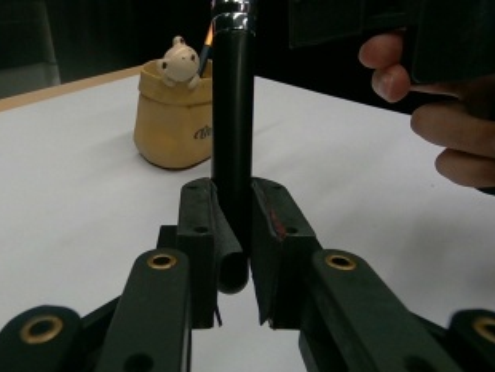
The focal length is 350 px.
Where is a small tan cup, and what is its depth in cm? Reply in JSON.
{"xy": [173, 120], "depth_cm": 28.1}
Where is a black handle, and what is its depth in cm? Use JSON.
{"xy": [230, 160], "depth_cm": 8.8}
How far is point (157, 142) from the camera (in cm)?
29.3
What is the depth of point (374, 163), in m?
0.334
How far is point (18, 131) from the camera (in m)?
0.361
